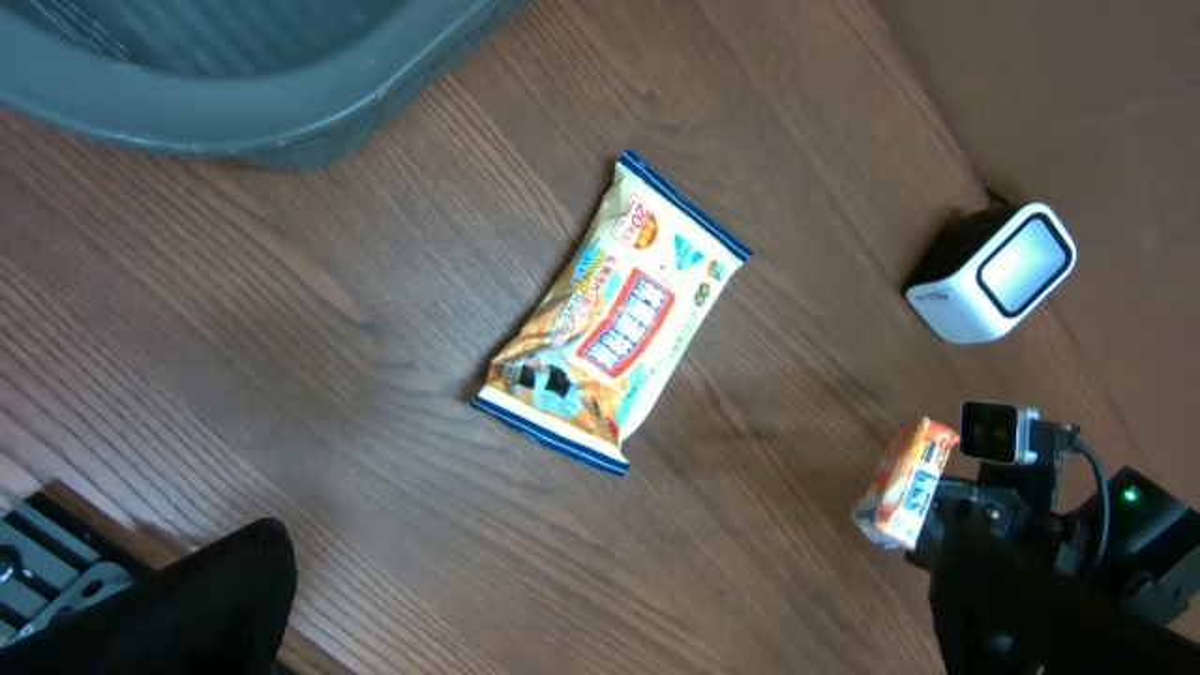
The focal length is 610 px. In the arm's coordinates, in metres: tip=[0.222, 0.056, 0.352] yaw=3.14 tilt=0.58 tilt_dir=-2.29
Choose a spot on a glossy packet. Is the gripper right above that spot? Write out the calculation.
Glossy packet: pixel (582, 372)
Where the gripper would land: (397, 372)
Offset right in the image: about 0.129 m
Offset up in the image: about -0.001 m
Image right, in the arm's axes = (cos(yaw), sin(yaw)) = (cos(3.14), sin(3.14)) = (-1.000, 0.002)
Image up, in the arm's axes = (-sin(yaw), cos(yaw)) = (-0.002, -1.000)
Move = offset right * image right + offset up * image up = 0.129 * (-1.000, 0.002) + (-0.001) * (-0.002, -1.000) = (-0.129, 0.001) m
Target = tip + move = (0.222, 0.056) + (-0.129, 0.001) = (0.093, 0.057) m
Distance to move = sqrt((-0.129)^2 + 0.001^2) = 0.129 m
Lined up (within 0.02 m)? 0.129 >= 0.02, so no
